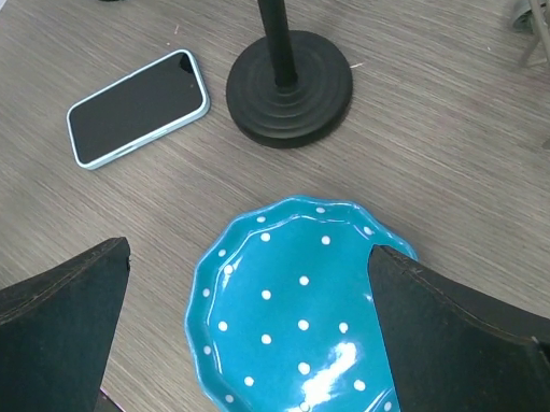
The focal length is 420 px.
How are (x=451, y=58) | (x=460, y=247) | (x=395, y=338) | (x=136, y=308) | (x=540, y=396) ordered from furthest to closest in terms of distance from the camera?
(x=136, y=308) > (x=451, y=58) > (x=460, y=247) > (x=395, y=338) > (x=540, y=396)

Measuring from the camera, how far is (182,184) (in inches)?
15.67

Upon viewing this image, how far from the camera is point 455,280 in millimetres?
328

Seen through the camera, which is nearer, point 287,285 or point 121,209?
point 287,285

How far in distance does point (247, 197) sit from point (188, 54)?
0.16 m

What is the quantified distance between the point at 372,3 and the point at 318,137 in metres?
0.14

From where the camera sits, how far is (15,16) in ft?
1.61

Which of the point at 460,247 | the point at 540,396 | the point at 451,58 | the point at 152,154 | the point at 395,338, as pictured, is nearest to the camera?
the point at 540,396

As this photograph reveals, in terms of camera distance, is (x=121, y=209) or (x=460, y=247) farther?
(x=121, y=209)

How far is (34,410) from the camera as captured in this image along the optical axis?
0.09 metres

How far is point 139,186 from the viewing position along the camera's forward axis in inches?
16.10

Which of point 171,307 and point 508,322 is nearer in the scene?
point 508,322

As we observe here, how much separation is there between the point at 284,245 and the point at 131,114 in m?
0.20

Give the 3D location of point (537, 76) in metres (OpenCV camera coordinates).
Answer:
(0.208, -0.102, 0.341)

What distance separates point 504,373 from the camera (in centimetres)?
7.1

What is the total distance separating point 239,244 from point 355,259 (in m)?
0.10

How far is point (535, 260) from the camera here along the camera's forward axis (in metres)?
0.32

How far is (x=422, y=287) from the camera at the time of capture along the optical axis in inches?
4.11

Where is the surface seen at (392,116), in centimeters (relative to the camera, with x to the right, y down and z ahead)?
(9.9, -7.6, 36.2)

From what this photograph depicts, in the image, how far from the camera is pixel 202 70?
415mm

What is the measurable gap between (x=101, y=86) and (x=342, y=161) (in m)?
0.27

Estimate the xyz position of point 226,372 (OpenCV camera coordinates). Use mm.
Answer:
(-40, 138, 346)

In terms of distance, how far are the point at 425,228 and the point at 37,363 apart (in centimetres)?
30.5
